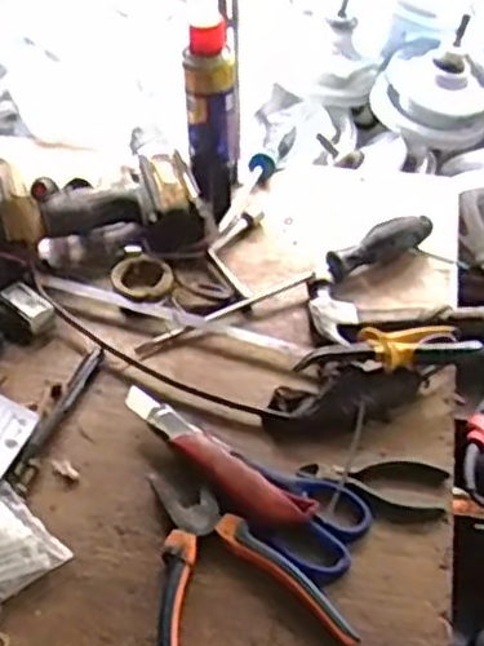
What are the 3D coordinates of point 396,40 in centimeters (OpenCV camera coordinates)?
(19.1, -34.0, 109.7)

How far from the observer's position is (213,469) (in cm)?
61.9

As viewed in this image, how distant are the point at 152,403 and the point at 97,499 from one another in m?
0.089

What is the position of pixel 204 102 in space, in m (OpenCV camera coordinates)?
(-0.036, -0.205, 0.844)

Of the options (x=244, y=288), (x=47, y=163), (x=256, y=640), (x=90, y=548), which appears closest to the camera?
(x=256, y=640)

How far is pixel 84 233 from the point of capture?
870 mm

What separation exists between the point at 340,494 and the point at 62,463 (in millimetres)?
216

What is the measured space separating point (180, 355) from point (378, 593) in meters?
0.274

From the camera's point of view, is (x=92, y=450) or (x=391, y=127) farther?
(x=391, y=127)

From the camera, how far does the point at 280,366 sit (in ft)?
2.360

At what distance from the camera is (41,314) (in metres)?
0.752

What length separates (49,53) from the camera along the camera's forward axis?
107.6cm

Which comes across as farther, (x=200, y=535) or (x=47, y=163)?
(x=47, y=163)

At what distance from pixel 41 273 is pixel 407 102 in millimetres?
498

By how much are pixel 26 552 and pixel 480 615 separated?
49.5 centimetres

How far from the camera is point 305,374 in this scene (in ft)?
2.353

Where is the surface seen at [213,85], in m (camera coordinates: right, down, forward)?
(-0.027, -0.218, 0.835)

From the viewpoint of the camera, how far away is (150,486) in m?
0.631

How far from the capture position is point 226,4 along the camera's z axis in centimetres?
89.8

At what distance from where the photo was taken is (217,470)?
2.025 feet

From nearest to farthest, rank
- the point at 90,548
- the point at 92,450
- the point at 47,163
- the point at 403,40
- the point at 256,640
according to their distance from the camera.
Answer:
the point at 256,640, the point at 90,548, the point at 92,450, the point at 47,163, the point at 403,40

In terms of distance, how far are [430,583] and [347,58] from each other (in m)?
0.710

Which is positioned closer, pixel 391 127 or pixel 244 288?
pixel 244 288
